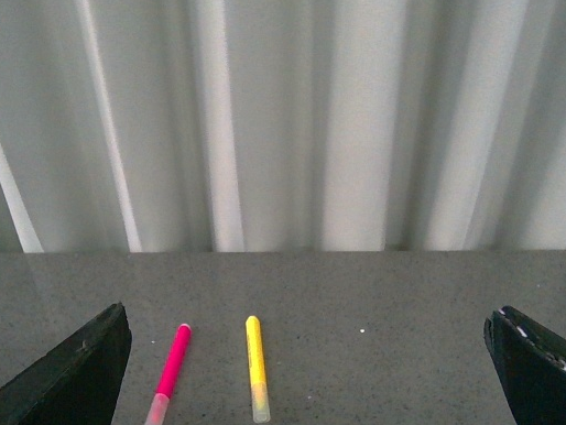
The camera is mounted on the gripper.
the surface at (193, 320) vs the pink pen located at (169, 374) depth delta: 0.087m
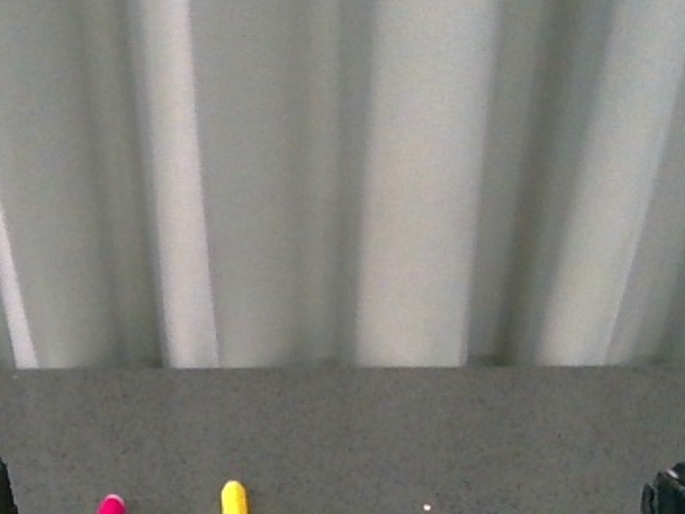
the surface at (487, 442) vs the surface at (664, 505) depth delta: 0.467m
